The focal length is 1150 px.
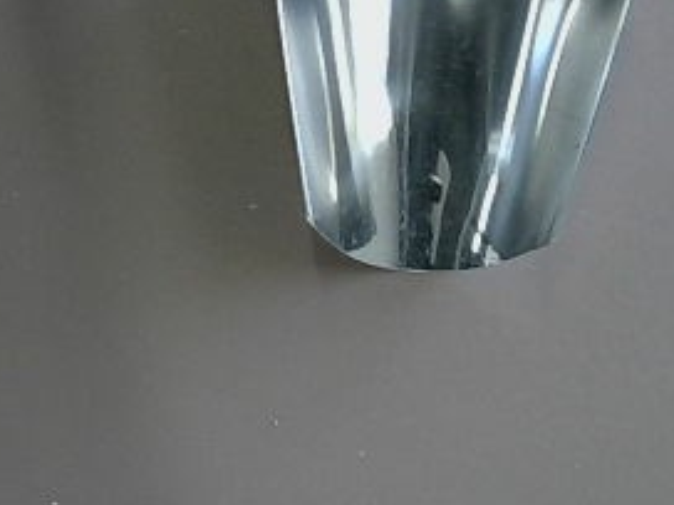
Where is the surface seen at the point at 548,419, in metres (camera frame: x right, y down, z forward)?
(0.062, 0.049, 0.341)

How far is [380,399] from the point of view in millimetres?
338

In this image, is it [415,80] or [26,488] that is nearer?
[415,80]

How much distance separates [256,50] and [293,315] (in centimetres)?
7.8

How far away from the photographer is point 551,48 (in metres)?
0.313

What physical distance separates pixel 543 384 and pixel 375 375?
0.163ft

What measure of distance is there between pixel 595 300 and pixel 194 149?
0.413 ft

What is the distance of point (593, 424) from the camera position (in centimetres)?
34.1

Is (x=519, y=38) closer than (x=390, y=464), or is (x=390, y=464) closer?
(x=519, y=38)

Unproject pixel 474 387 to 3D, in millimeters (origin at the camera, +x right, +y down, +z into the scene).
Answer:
(40, 40, 339)

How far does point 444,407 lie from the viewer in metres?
0.339

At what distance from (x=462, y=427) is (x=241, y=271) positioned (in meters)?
0.080

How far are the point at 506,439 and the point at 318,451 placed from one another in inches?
2.19

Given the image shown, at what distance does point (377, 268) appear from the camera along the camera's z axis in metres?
0.337

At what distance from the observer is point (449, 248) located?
0.326 m

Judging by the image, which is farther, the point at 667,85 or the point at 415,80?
the point at 667,85

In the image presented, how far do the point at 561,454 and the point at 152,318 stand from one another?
12.7 centimetres

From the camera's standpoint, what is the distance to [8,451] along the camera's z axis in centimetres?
33.3

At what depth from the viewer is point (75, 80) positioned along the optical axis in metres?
0.331

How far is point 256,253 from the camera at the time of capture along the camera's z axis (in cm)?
33.5

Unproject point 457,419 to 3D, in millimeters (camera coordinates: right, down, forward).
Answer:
(35, 49, 339)
